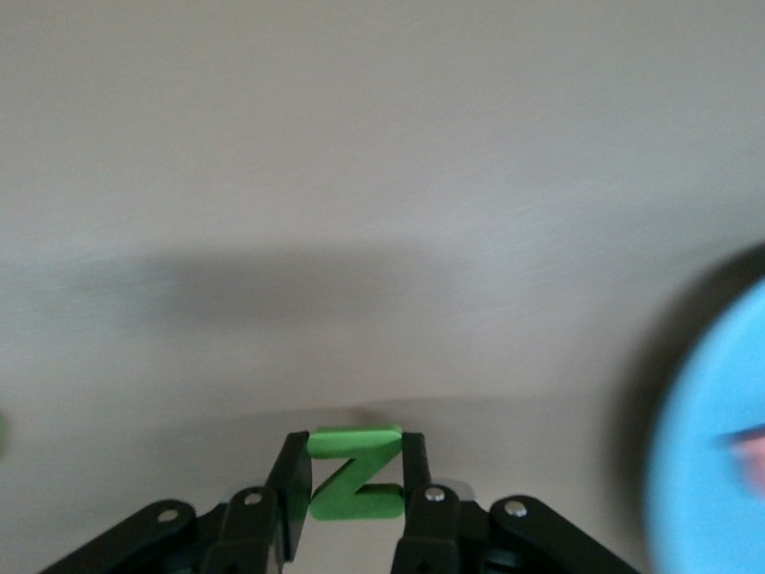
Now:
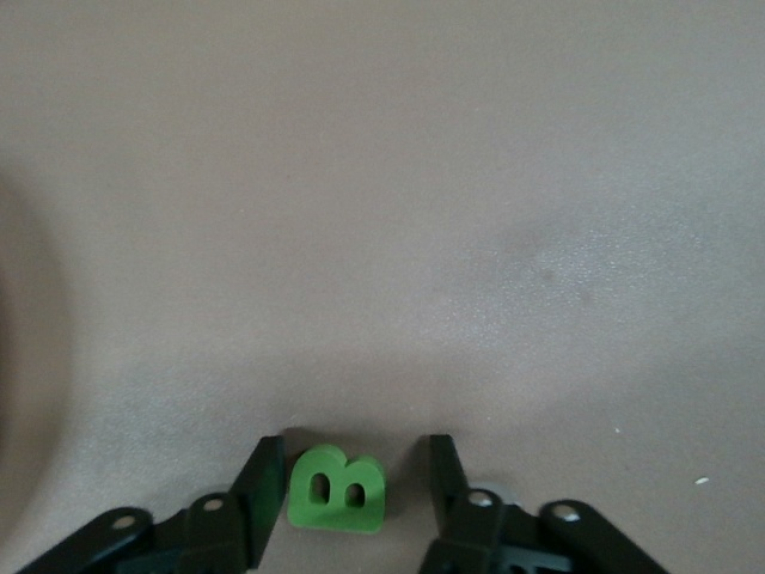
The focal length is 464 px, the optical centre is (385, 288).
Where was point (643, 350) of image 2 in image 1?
[235, 382]
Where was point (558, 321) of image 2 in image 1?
[172, 339]
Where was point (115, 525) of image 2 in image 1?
on the gripper
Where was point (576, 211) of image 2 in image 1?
[216, 247]
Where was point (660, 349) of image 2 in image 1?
[249, 384]
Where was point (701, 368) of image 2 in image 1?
[277, 408]
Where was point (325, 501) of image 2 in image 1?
moved
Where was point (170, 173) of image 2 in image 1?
out of view
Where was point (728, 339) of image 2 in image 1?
[308, 390]
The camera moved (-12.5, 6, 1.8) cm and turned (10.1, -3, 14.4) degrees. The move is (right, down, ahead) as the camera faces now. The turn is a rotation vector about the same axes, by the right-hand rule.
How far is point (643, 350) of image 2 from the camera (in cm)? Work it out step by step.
Same point in image 1: (235, 382)
Lens distortion: small
With the camera's turn undone = (235, 382) rotated by (-10.1, 3, -14.4) degrees = (293, 502)
Disparity in x = 293 − 643 = -350 px
Pixels from centre = 293 − 385 = -92 px
Depth = (focal length × move right − pixels from centre × move ahead) / disparity = (464 × (-12.5) − (-92) × 1.8) / (-350) = (-5800 − (-165.6)) / (-350) = -5634.4 / (-350) = 16.1 cm
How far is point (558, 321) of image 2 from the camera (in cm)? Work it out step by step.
Same point in image 1: (172, 339)
Lens distortion: small
With the camera's turn undone = (172, 339) rotated by (-10.1, 3, -14.4) degrees = (222, 472)
Disparity in x = 222 − 558 = -336 px
Pixels from centre = 222 − 385 = -163 px
Depth = (focal length × move right − pixels from centre × move ahead) / disparity = (464 × (-12.5) − (-163) × 1.8) / (-336) = (-5800 − (-293.4)) / (-336) = -5506.6 / (-336) = 16.4 cm
